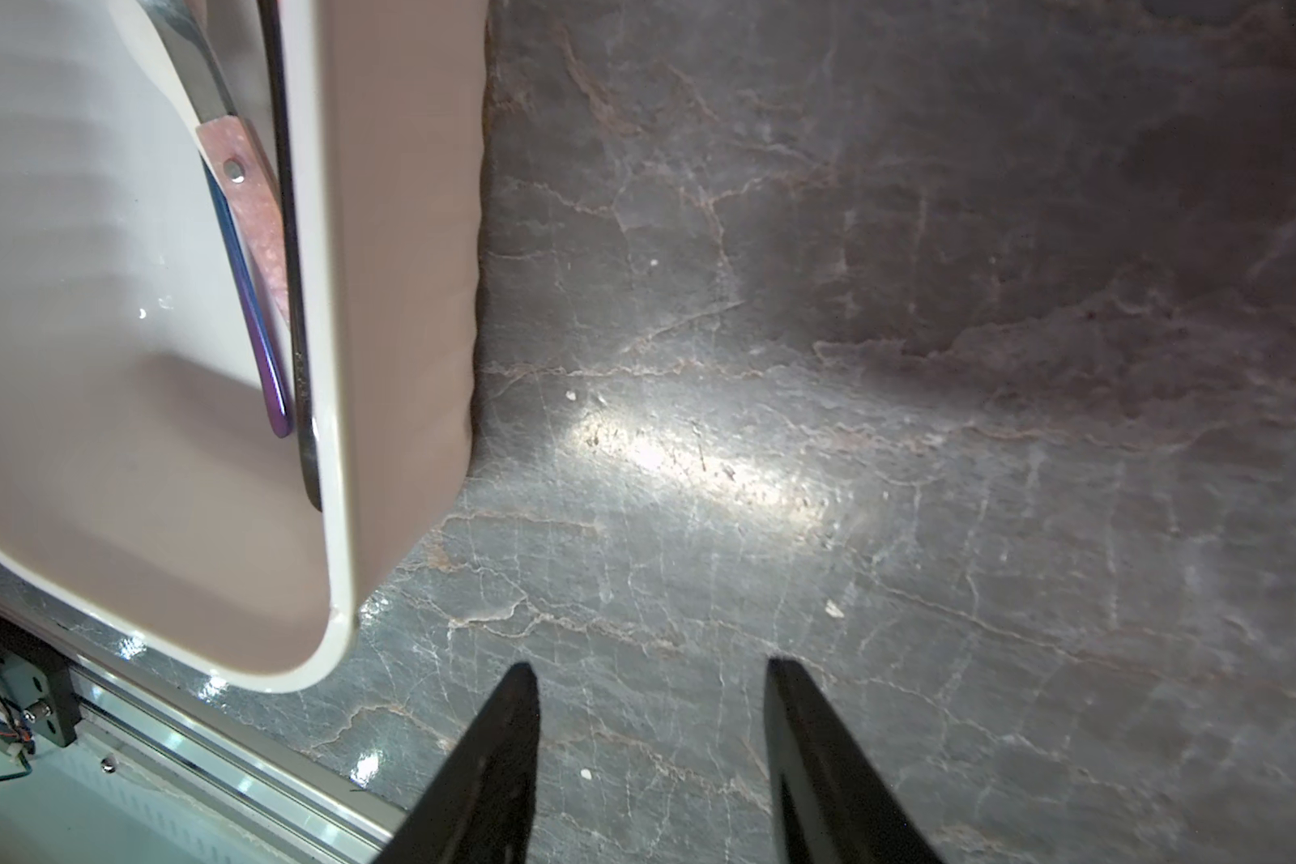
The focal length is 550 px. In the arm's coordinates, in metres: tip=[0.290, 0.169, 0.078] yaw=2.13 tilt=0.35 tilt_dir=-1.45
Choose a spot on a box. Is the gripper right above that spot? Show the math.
Box: pixel (386, 247)
Going straight down, the gripper lands at: (730, 502)
Gap right in the image ~ -0.059 m
Gap up in the image ~ 0.069 m
Image right, in the arm's axes = (cos(yaw), sin(yaw)) = (cos(2.13), sin(2.13)) = (-0.531, 0.848)
Image up, in the arm's axes = (-sin(yaw), cos(yaw)) = (-0.848, -0.531)
Move = gap right * image right + gap up * image up = -0.059 * (-0.531, 0.848) + 0.069 * (-0.848, -0.531) = (-0.027, -0.087) m
Goal = tip + move = (0.290, 0.169) + (-0.027, -0.087) = (0.263, 0.082) m
Length of the move = sqrt((-0.027)**2 + (-0.087)**2) = 0.091 m
Lined up (within 0.02 m)? 0.091 >= 0.02, so no
